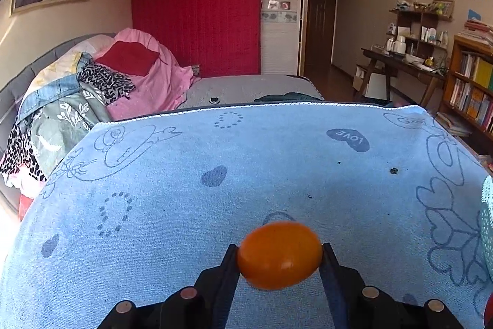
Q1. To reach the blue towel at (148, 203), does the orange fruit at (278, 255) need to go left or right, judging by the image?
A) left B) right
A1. A) left

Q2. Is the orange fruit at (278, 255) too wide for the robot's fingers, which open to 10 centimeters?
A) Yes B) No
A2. B) No

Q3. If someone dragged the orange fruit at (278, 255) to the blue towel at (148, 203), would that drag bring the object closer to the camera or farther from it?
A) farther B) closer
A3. A) farther

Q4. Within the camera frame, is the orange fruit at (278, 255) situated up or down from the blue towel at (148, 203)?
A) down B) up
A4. A) down

